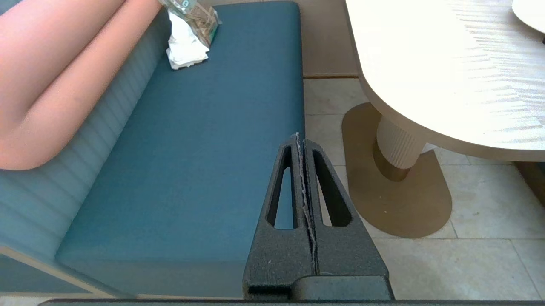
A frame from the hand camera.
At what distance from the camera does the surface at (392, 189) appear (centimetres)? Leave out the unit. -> 102.0
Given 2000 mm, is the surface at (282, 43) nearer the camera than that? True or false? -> true
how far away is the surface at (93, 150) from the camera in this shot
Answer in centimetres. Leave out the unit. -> 63.0
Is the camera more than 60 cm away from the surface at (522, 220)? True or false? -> true
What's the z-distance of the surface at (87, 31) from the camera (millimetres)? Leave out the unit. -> 581
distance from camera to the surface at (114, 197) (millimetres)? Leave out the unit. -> 589
